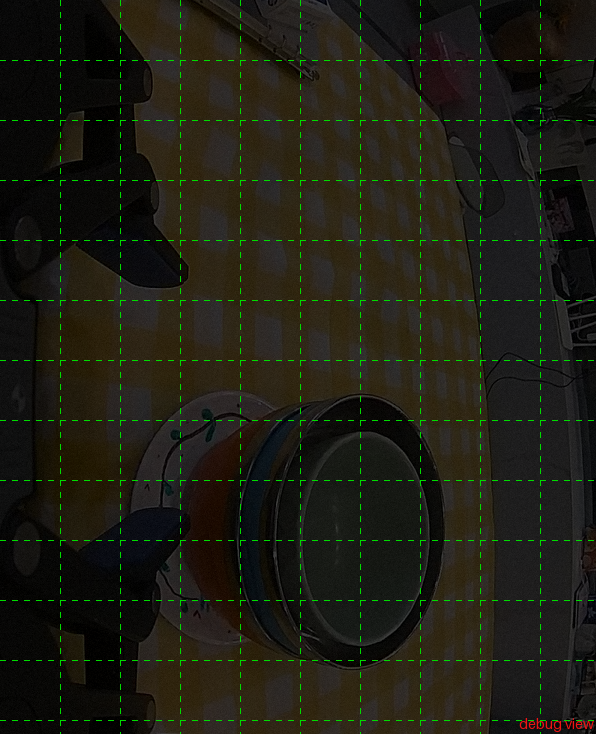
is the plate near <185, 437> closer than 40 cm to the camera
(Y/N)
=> Y
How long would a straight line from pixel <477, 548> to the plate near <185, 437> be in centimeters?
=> 43.9 cm
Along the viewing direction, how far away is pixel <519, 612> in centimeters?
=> 150.5 cm
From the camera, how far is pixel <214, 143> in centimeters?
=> 33.2 cm
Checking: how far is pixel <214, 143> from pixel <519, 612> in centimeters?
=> 171.9 cm
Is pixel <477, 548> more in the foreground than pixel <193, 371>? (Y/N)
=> N
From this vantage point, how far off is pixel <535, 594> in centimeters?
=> 148.3 cm
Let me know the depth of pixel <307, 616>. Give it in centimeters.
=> 16.5 cm
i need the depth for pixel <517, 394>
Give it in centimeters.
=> 163.8 cm
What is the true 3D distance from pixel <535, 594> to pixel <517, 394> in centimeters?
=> 67.9 cm
